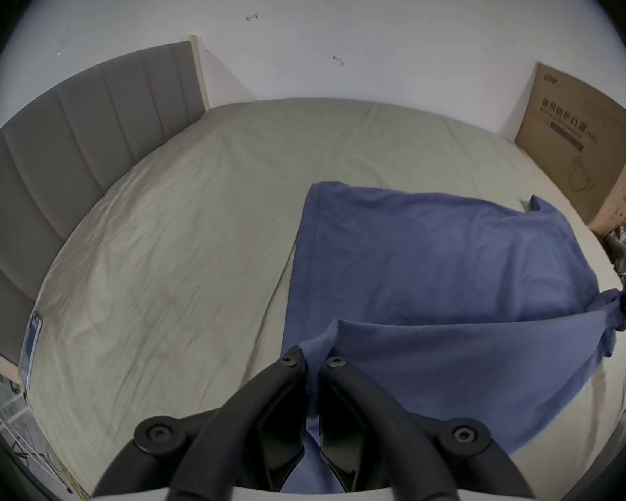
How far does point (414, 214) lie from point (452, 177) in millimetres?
170

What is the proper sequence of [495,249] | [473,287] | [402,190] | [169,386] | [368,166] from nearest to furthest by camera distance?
[169,386], [473,287], [495,249], [402,190], [368,166]

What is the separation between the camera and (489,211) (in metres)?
0.274

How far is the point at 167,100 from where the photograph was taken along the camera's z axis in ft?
1.663

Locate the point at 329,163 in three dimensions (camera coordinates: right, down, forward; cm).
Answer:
(2.8, -15.2, 35.0)

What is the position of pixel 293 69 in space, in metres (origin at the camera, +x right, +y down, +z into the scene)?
(-0.077, -0.725, 0.651)

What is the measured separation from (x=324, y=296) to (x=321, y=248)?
58 millimetres

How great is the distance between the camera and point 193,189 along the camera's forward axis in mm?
322

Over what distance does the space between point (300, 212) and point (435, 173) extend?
27.1 cm

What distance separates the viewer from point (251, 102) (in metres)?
0.744

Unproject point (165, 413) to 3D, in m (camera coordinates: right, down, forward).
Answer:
(-0.134, 0.147, 0.124)

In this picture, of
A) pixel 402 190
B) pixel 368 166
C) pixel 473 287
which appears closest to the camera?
pixel 473 287

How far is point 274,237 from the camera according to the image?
0.807 ft

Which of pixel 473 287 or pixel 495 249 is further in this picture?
pixel 495 249

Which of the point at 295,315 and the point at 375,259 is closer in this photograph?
the point at 295,315

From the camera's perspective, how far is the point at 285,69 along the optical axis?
2.133 ft

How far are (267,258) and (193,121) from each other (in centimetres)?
82.3

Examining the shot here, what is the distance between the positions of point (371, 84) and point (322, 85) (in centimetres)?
19.7

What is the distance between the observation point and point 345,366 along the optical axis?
0.082 m

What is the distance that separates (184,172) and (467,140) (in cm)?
78.3

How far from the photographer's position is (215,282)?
0.210 m

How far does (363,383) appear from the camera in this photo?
6.9cm

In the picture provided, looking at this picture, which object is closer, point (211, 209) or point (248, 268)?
point (248, 268)
